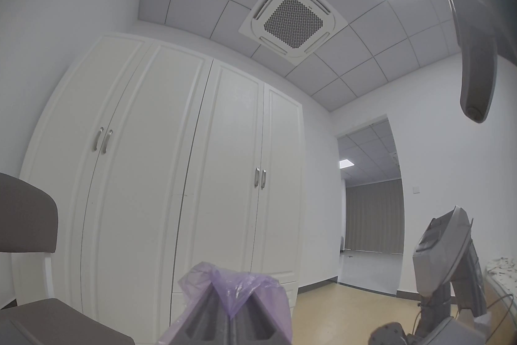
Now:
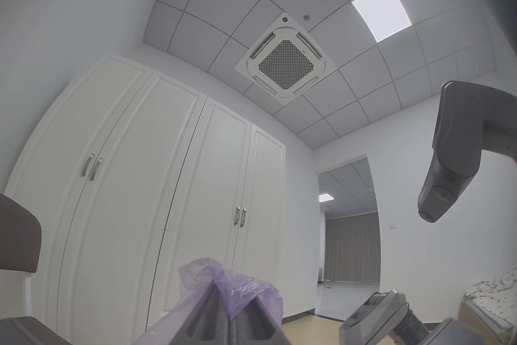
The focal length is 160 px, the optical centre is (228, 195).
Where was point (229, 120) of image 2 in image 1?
[239, 81]
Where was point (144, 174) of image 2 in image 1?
[157, 140]
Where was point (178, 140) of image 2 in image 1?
[188, 103]
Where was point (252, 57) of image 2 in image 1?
[255, 17]
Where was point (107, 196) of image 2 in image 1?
[121, 167]
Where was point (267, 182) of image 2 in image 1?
[285, 142]
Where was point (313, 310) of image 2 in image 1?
[335, 278]
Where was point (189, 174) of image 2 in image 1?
[203, 137]
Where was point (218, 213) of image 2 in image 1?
[237, 175]
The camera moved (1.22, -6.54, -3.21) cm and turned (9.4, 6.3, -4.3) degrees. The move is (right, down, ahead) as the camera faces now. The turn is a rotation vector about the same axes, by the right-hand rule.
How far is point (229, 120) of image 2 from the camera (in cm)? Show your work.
In image 1: (239, 81)
Lens distortion: too large to triangulate
Depth by eye ≈ 106.3 cm
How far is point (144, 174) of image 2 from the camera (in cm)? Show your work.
In image 1: (157, 140)
Lens distortion: too large to triangulate
Depth by eye ≈ 69.5 cm
